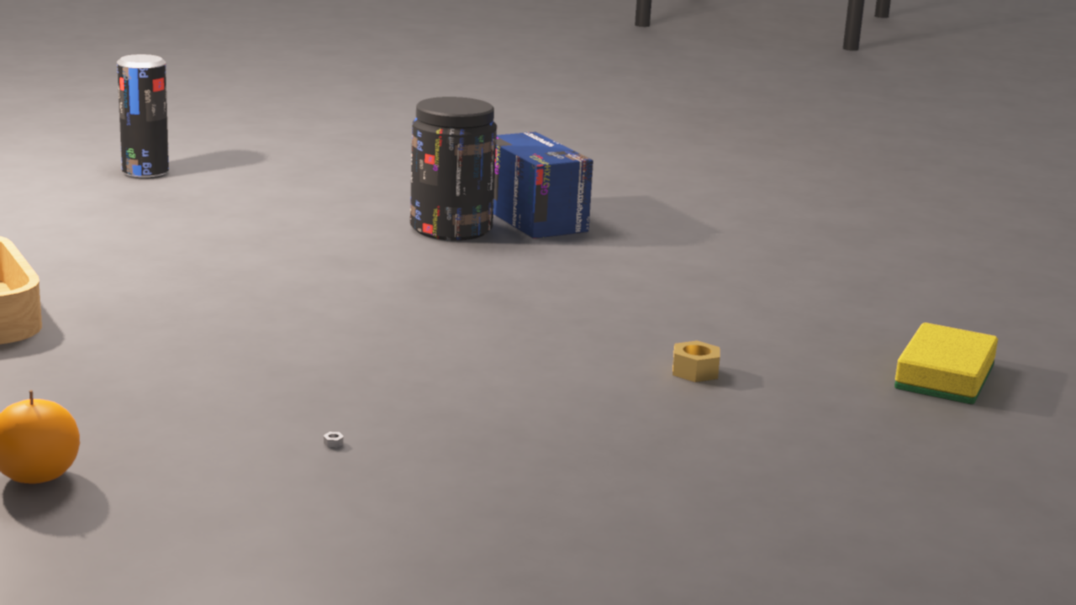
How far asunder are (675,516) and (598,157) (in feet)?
3.121

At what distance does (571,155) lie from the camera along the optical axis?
1678 mm

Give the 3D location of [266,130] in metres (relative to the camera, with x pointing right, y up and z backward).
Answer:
(-0.349, 0.221, -2.027)

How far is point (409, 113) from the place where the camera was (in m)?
2.150

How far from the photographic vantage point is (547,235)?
166.7 cm

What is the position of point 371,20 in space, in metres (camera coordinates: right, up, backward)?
(-0.295, 0.499, -2.782)

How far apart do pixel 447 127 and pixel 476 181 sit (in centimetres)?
6.4

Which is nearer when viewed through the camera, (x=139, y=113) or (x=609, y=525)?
(x=609, y=525)

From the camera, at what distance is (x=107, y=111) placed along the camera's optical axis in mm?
2079

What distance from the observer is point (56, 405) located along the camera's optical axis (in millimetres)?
1089

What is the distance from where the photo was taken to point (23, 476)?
42.08 inches

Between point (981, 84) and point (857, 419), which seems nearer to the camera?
point (857, 419)

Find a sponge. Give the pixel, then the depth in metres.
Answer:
[946,363], 1.314 metres

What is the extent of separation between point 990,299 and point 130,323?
822 mm

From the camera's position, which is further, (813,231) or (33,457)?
(813,231)

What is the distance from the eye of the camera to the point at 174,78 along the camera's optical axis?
227.9 cm

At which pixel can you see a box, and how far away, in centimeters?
[541,186], 164.3 centimeters

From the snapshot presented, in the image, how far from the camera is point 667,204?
1.805 metres

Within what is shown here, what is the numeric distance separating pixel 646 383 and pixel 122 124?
0.776 m
